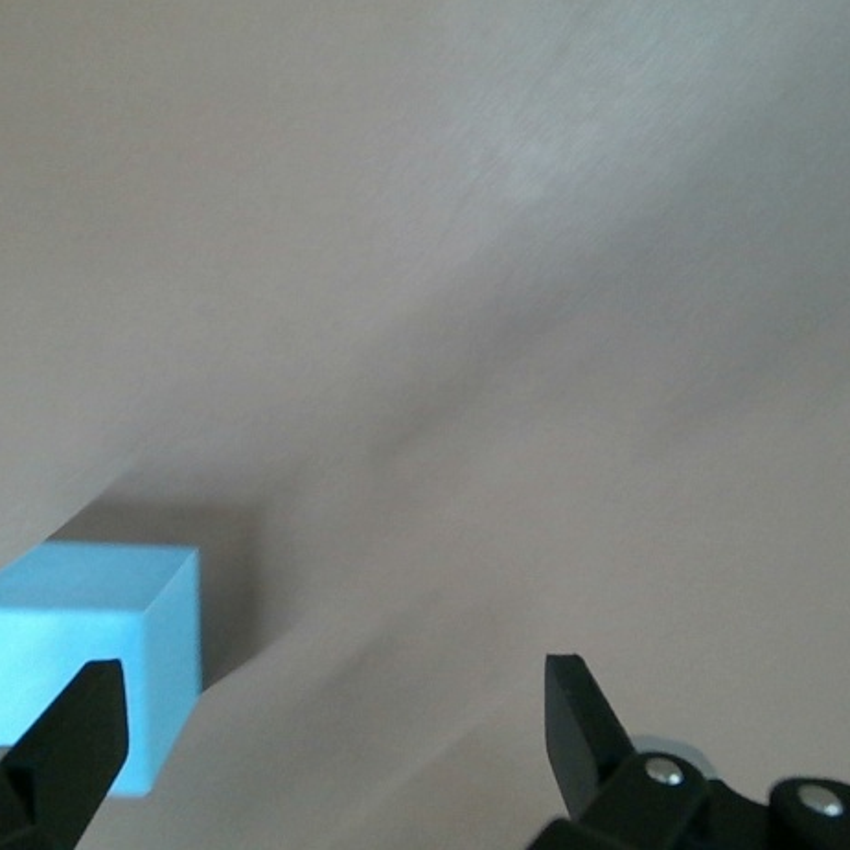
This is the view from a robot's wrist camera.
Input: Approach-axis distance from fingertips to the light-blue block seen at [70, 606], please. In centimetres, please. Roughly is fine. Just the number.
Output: 5
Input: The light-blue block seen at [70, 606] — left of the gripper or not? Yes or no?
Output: yes
